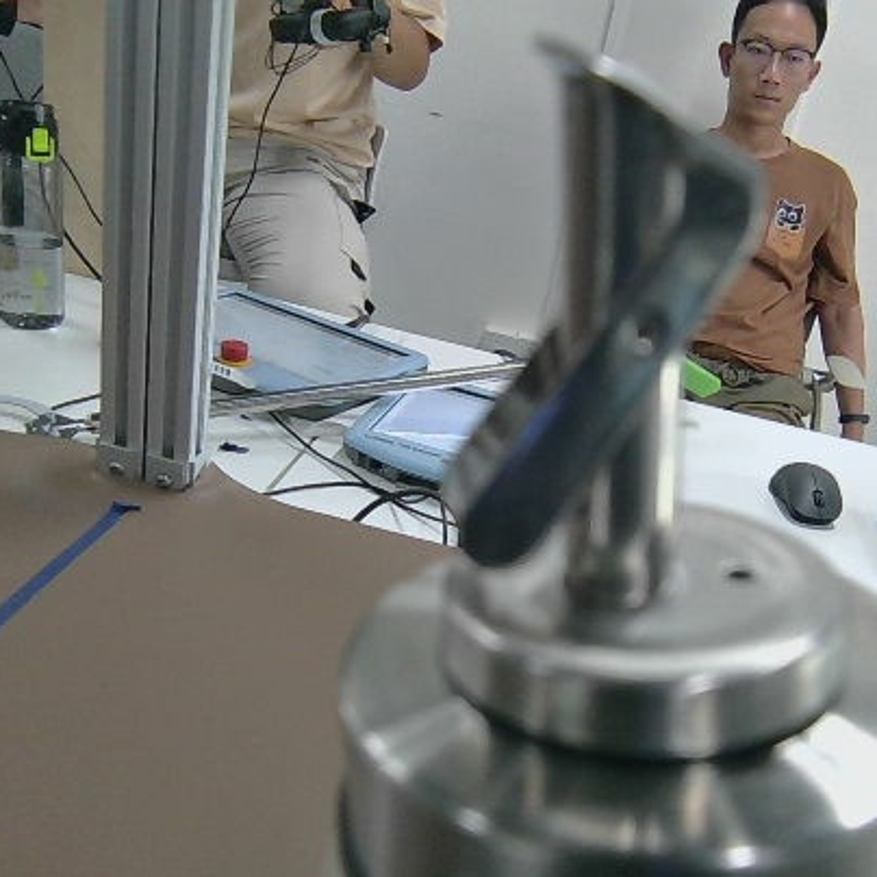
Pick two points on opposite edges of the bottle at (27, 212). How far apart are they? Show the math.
Actual span ≈ 23.7 cm
Endpoints: (25, 100), (30, 328)
Span in the image = sqrt((30 - 25)^2 + (328 - 100)^2) = 228 px
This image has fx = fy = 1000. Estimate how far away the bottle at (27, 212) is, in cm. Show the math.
Distance from the camera = focal length * actual span / span in the image = 1000 * 23.7 / 228 = 103.9 cm
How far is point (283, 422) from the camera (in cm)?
102.3
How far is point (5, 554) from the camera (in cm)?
57.6
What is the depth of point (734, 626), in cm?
17.0
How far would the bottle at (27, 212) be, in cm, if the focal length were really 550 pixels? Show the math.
Distance from the camera = focal length * actual span / span in the image = 550 * 23.7 / 228 = 57.2 cm
